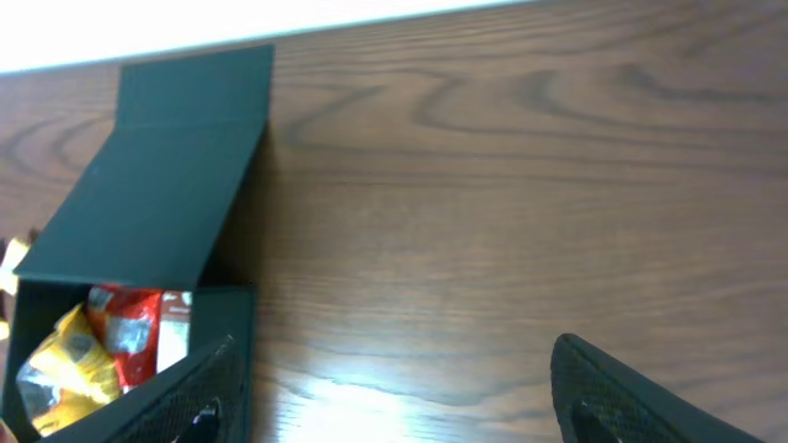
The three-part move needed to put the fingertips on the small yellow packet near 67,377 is 27.9 centimetres to the left, 19.4 centimetres down and 18.0 centimetres forward.
